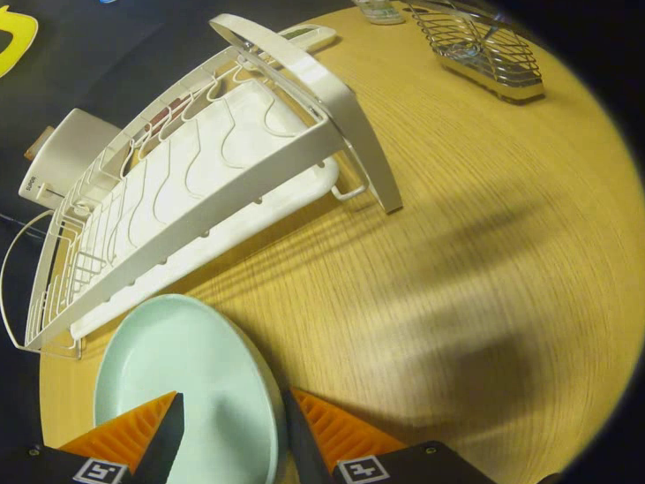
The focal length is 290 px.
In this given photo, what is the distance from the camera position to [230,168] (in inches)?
10.15

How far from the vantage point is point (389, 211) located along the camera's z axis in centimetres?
18.2

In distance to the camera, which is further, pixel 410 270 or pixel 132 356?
pixel 132 356

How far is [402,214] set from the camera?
178 millimetres

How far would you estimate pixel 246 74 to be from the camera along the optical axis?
38.2 centimetres

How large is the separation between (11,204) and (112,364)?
907mm

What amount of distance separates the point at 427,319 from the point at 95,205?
468mm

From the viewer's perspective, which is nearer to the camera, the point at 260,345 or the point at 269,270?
the point at 260,345

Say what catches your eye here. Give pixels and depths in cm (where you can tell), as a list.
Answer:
- white box (66, 155): 28.8 cm
- pale green plate (194, 376): 16.2 cm
- wire basket (485, 45)
- empty white dish rack (194, 191): 26.8 cm
- wooden table (459, 288): 14.1 cm

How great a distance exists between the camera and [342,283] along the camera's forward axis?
17.2 cm

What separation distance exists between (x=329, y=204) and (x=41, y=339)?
31.1cm

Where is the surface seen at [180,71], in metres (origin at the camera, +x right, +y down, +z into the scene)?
(-0.293, -0.501, 0.532)

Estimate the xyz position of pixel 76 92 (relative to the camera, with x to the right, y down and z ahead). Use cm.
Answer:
(-53.7, -47.2, 42.2)

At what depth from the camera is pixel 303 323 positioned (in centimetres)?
16.8

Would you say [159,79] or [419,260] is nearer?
[419,260]

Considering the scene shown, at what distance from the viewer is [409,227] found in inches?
6.75

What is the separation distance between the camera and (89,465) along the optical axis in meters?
0.04

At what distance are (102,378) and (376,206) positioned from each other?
0.28m
